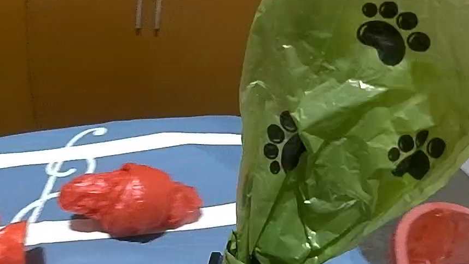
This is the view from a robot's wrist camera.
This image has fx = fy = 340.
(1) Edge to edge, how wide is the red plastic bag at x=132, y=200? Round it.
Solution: Roughly 6cm.
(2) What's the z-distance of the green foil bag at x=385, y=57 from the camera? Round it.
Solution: The camera is 7cm from the green foil bag at x=385, y=57.
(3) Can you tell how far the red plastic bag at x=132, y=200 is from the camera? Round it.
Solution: It's 27cm away.
